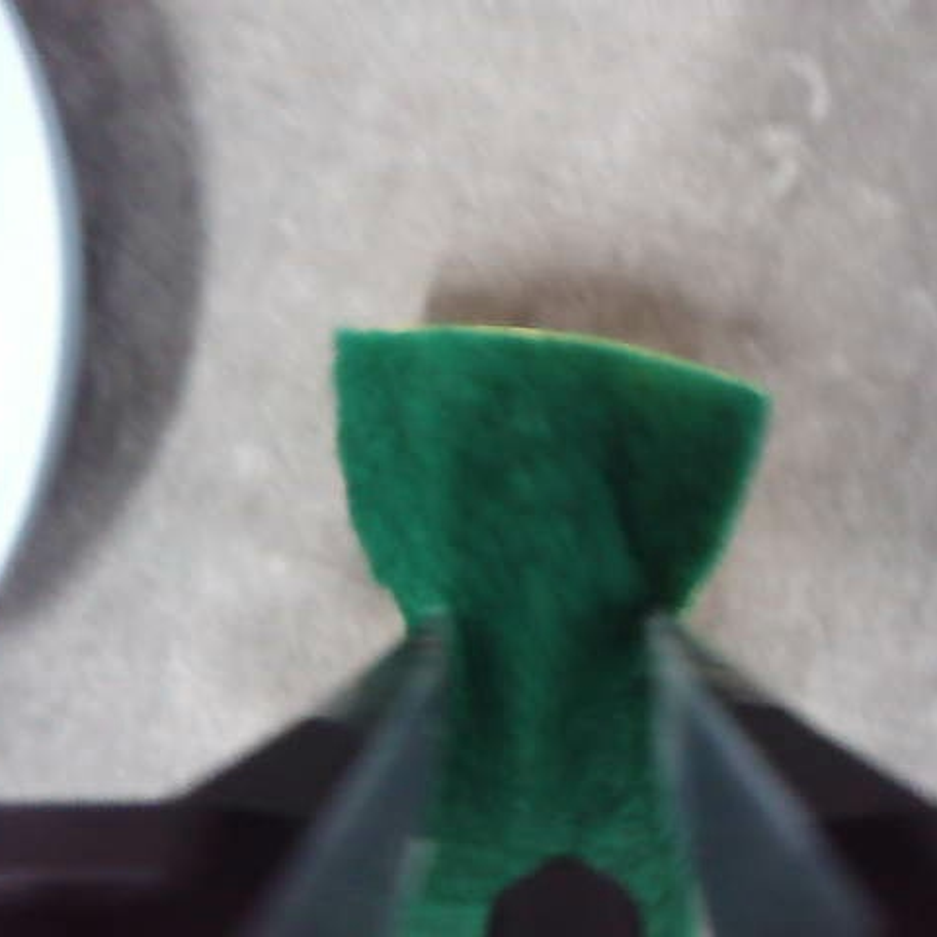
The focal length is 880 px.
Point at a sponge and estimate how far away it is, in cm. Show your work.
Pixel: (545, 479)
Edges: (551, 334), (551, 857)
Span in the image = 857 - 334 = 523 px
True span: about 8.0 cm
Depth = focal length * true span / span in the image = 880 * 8.0 / 523 = 13.5 cm
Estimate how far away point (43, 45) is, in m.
0.163
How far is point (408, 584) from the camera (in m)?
0.136
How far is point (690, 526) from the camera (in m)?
0.135
